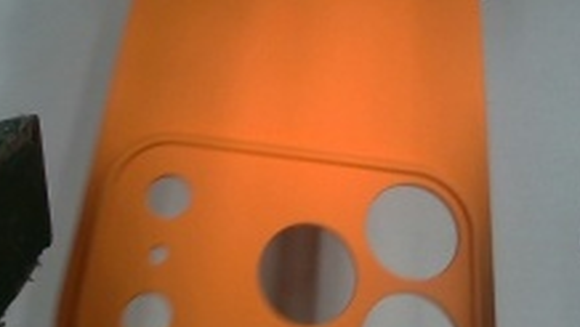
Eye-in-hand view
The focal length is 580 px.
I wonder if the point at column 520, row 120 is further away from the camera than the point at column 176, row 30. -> Yes
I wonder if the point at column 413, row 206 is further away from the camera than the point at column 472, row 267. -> Yes
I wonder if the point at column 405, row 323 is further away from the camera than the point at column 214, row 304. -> Yes
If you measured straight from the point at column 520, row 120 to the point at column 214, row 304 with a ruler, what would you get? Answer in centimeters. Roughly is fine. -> 14 cm
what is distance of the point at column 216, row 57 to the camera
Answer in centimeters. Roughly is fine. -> 11 cm
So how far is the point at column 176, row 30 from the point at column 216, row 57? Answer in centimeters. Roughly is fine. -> 1 cm
